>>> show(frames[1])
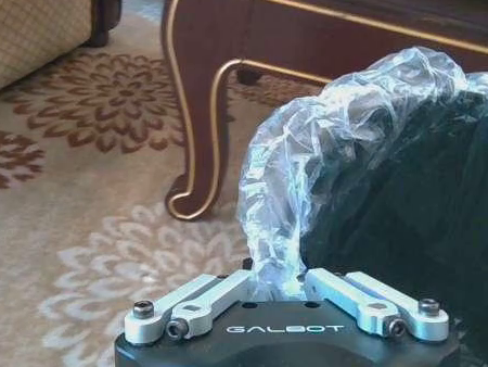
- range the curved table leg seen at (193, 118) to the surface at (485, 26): 41.4 cm
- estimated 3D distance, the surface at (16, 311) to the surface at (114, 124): 52.6 cm
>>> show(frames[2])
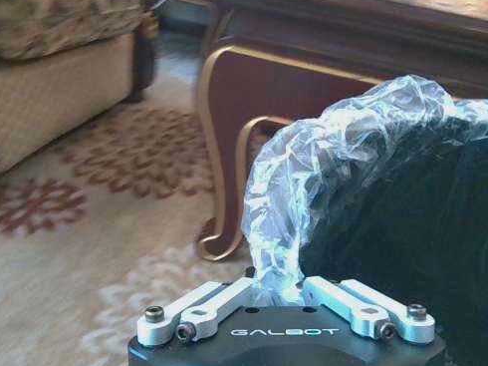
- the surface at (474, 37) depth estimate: 47.9 cm
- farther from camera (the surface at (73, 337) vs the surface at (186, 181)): the surface at (186, 181)
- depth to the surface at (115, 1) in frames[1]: 131.1 cm
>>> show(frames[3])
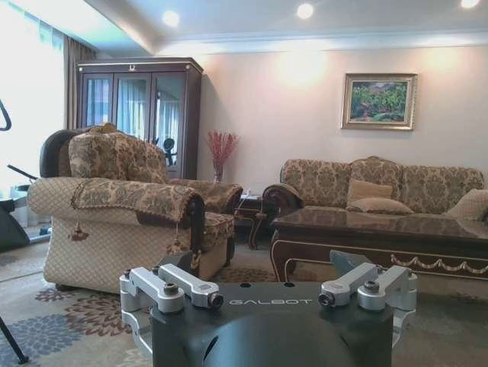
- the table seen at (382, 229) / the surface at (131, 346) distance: 127.4 cm
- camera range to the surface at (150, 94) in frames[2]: 151.6 cm
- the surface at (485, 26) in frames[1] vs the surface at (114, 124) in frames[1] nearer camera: the surface at (485, 26) in frames[1]
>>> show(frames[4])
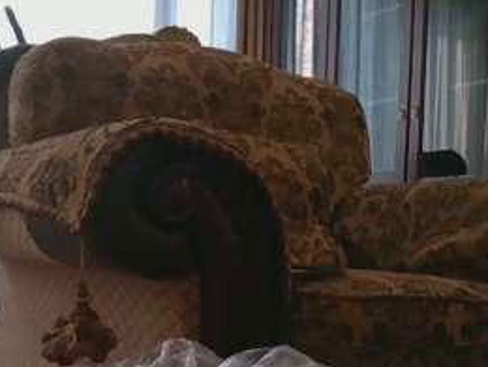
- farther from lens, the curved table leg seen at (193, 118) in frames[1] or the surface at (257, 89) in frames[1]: the surface at (257, 89) in frames[1]
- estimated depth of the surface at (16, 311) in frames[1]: 56.8 cm
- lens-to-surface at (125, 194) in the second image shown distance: 92.2 cm
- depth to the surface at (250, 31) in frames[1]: 56.9 cm
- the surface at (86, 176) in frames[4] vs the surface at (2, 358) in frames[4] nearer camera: the surface at (86, 176) in frames[4]
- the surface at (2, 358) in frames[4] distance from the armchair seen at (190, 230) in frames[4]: 71.5 cm
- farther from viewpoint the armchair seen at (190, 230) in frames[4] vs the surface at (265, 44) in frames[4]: the surface at (265, 44) in frames[4]
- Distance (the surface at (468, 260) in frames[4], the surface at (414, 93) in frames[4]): 178.2 cm
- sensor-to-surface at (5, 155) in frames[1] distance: 82.3 cm
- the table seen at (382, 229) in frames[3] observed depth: 150.6 cm
